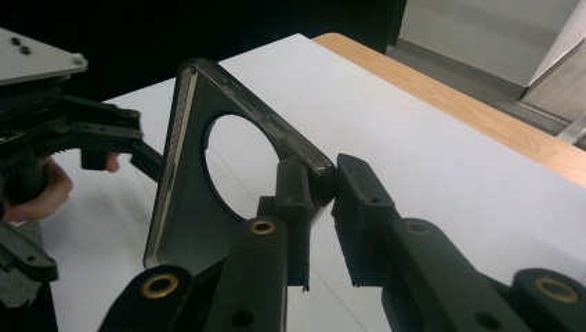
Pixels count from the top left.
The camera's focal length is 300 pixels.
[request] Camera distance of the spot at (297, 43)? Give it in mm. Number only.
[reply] 589
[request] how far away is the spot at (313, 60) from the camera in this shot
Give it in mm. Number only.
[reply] 544
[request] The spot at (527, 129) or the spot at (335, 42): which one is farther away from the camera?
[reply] spot at (335, 42)
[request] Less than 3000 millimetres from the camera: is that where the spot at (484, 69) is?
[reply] Yes.
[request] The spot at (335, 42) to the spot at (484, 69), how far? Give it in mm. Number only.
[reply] 1334
